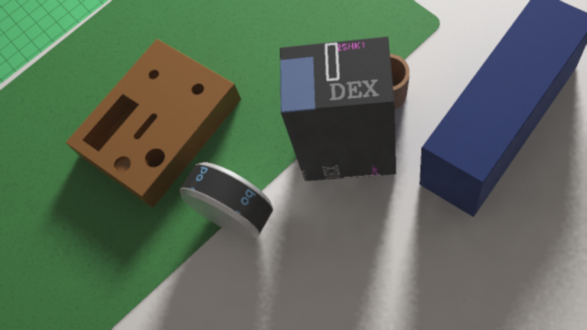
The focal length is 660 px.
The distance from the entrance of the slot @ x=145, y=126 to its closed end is 0.010 m.
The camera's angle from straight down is 26°.
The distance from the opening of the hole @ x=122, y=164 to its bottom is 0.005 m.
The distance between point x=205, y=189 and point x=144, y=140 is 0.127 m.
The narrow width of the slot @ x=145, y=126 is 0.008 m.
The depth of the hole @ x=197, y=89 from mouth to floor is 0.014 m.
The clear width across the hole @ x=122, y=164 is 0.018 m.
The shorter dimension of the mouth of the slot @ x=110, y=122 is 0.025 m.
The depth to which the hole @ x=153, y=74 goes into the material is 0.008 m.
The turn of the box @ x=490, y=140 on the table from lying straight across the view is 52°.
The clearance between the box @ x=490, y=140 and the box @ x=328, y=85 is 0.024 m.
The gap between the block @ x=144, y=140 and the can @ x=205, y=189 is 0.036 m.
